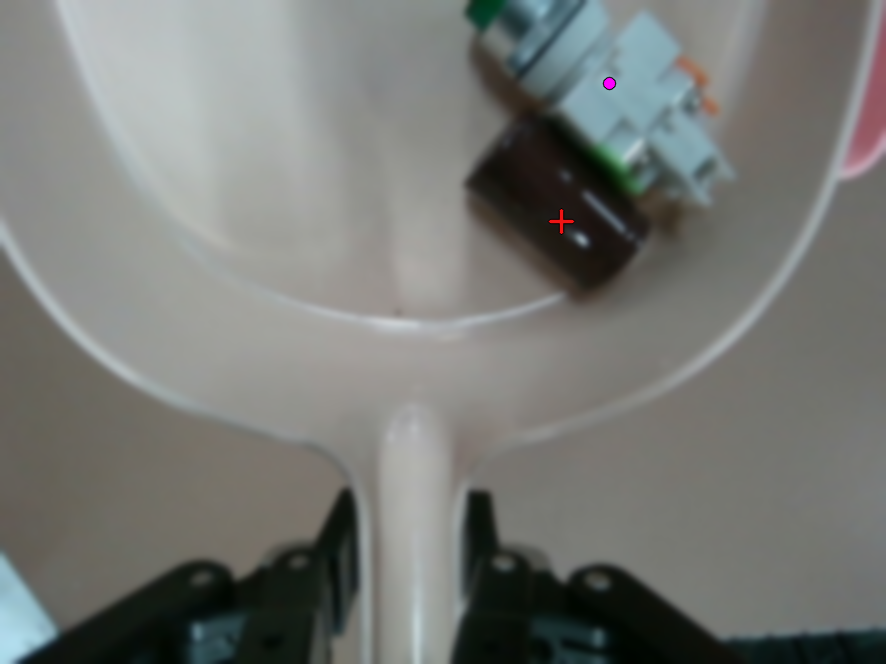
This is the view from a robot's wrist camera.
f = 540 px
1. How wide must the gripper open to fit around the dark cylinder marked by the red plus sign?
Best guess: 3.1 cm.
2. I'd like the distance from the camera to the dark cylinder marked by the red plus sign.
Around 17.3 cm.
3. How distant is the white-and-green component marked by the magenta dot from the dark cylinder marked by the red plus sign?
That's roughly 4.3 cm.
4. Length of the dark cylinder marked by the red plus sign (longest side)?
I'd guess 5.9 cm.
